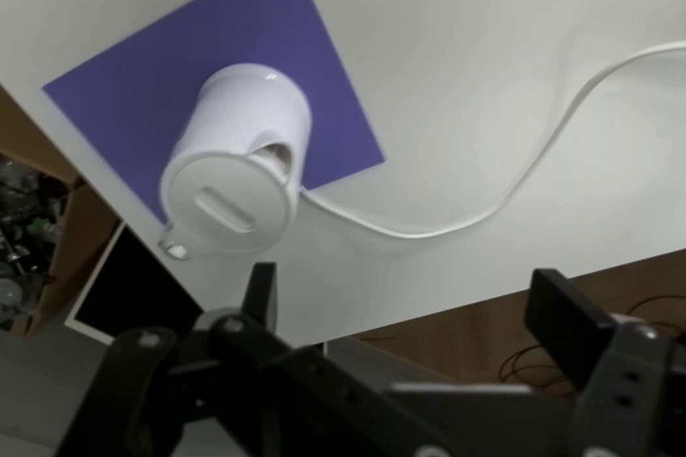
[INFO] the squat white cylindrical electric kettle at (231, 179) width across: 115 mm
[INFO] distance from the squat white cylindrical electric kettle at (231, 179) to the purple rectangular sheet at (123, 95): 244 mm
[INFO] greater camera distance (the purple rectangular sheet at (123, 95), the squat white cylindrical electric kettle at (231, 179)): the purple rectangular sheet
